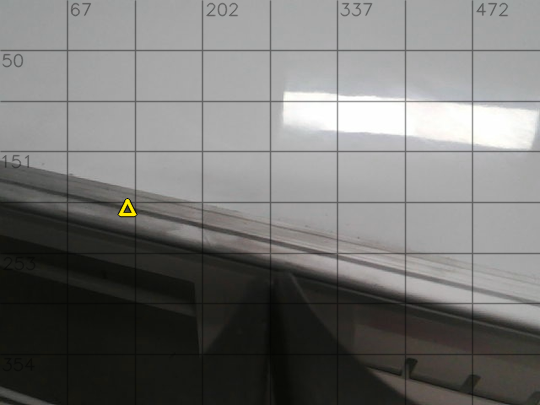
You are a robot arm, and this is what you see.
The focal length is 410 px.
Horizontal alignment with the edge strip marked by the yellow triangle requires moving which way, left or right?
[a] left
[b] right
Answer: [a] left
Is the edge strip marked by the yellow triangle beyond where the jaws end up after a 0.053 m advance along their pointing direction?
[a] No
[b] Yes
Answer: [b] Yes
